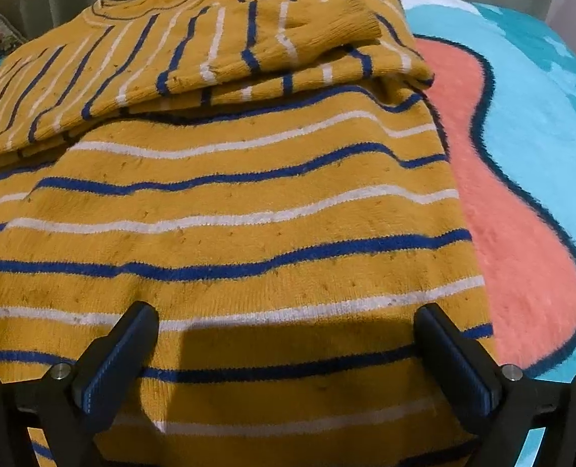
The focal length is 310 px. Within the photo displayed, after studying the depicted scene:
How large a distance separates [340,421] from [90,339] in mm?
93

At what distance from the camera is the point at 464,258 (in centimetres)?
10.6

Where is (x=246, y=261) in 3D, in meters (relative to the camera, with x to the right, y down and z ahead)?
(-0.015, 0.010, 0.110)

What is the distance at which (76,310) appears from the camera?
0.10 meters

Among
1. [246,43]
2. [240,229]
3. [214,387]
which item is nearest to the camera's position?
[214,387]

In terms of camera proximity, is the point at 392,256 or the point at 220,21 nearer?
the point at 392,256

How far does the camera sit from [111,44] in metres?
0.15

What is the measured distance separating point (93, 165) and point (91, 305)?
6.2cm

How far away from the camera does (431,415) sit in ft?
0.27

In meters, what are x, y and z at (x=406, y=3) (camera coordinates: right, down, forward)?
(0.118, -0.222, 0.225)

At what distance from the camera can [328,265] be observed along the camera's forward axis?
0.11 meters

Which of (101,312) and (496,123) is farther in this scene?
(496,123)

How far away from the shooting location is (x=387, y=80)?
5.75 inches

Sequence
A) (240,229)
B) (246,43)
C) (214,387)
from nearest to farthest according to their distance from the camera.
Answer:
(214,387)
(240,229)
(246,43)

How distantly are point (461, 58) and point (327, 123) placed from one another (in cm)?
15.4

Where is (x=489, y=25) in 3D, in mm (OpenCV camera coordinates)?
(218, -218, 222)

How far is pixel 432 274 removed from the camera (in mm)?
104

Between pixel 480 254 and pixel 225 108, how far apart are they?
0.14 m

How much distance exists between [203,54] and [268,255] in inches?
4.22

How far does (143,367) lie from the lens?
92 millimetres

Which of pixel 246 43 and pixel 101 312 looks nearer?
pixel 101 312

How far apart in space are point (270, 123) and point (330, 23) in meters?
0.07

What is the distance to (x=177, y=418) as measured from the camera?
0.278ft
